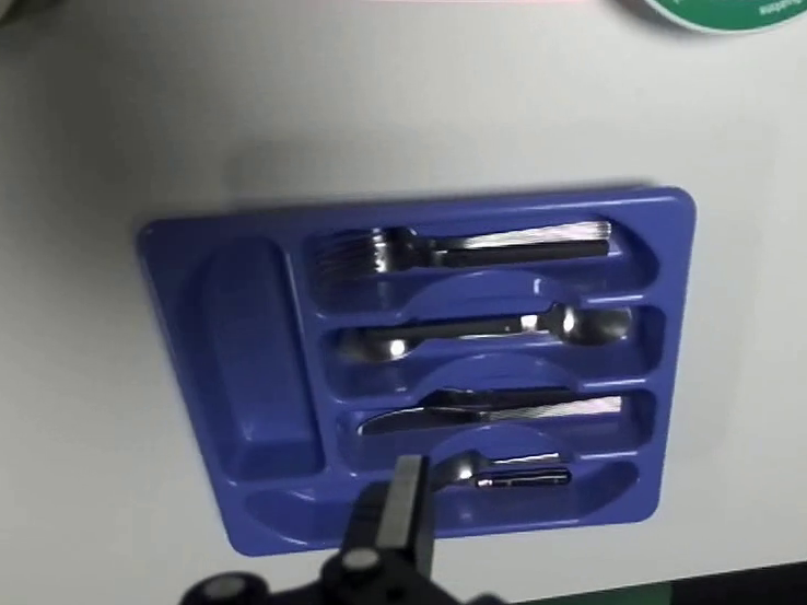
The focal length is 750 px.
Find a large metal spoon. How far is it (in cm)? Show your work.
Pixel: (584, 326)
Endpoints: (340, 343), (632, 320)
Apparent size = sqrt((632 - 340)^2 + (343 - 320)^2) = 293 px
Actual size ≈ 20.9 cm
Distance = focal length * actual size / apparent size = 750 * 20.9 / 293 = 53.5 cm
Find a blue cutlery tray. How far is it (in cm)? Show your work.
Pixel: (283, 397)
Endpoints: (182, 389), (677, 349)
Apparent size = sqrt((677 - 182)^2 + (389 - 349)^2) = 497 px
Actual size ≈ 34.4 cm
Distance = focal length * actual size / apparent size = 750 * 34.4 / 497 = 51.9 cm
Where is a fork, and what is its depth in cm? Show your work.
Pixel: (385, 249)
Endpoints: (319, 256), (609, 232)
Apparent size = sqrt((609 - 319)^2 + (256 - 232)^2) = 291 px
Actual size ≈ 19.4 cm
Distance = focal length * actual size / apparent size = 750 * 19.4 / 291 = 50.0 cm
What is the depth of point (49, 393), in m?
0.555
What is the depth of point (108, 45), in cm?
43.0
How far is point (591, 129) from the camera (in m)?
0.476
